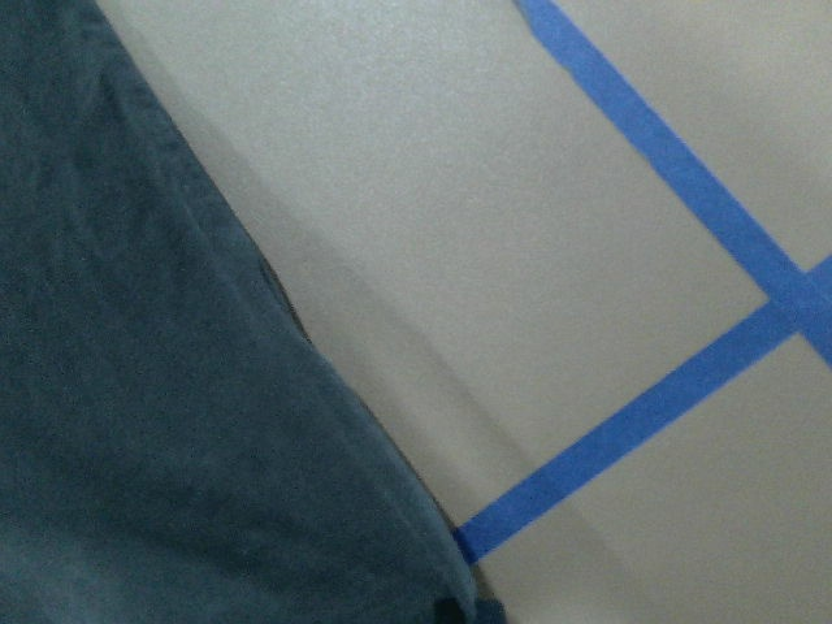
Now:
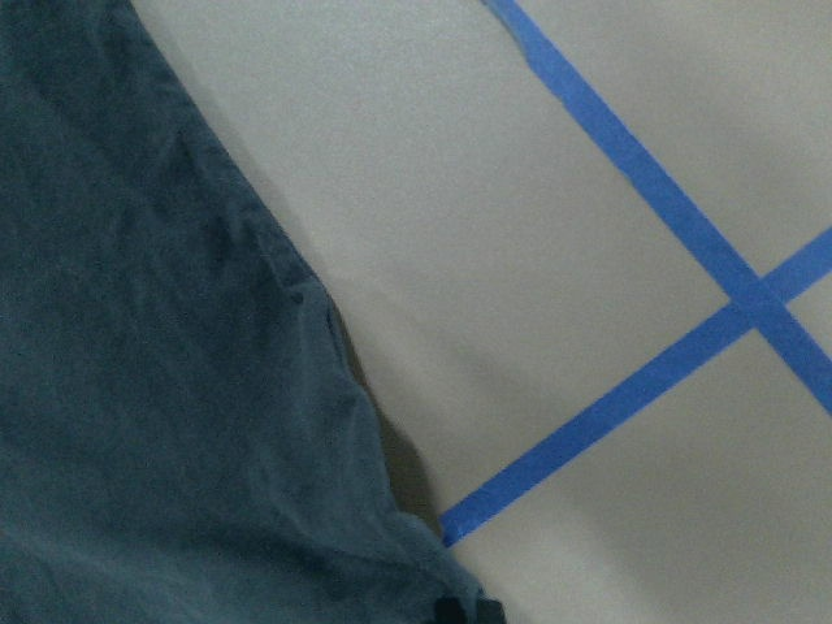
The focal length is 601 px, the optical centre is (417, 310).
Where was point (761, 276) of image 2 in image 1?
[805, 270]
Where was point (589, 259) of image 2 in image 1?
[600, 251]
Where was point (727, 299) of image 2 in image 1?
[765, 298]
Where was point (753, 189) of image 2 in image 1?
[793, 169]
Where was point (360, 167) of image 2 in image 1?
[340, 147]
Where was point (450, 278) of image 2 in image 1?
[438, 273]
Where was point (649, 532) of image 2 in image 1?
[672, 579]
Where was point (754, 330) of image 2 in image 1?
[797, 335]
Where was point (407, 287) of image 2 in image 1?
[389, 283]
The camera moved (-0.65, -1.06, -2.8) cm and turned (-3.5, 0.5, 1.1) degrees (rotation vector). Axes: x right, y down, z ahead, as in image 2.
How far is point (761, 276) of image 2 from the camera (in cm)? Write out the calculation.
Same point in image 1: (805, 270)
Lens distortion: small
Without the rotation = (805, 270) rotated by (3.5, -0.5, -1.1) degrees = (799, 226)
Disparity in y = 226 - 276 = -50 px
Pixels from centre = 226 - 310 = -84 px
Depth = (focal length * move down - pixels from centre * move ahead) / disparity = (601 * (-1.06) - (-84) * (-2.8)) / (-50) = (-637.06 - 235.2) / (-50) = -872.26 / (-50) = 17.4 cm
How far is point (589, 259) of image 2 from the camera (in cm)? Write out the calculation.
Same point in image 1: (600, 251)
Lens distortion: small
Without the rotation = (600, 251) rotated by (3.5, -0.5, -1.1) degrees = (594, 210)
Disparity in y = 210 - 259 = -49 px
Pixels from centre = 210 - 310 = -100 px
Depth = (focal length * move down - pixels from centre * move ahead) / disparity = (601 * (-1.06) - (-100) * (-2.8)) / (-49) = (-637.06 - 280) / (-49) = -917.06 / (-49) = 18.7 cm
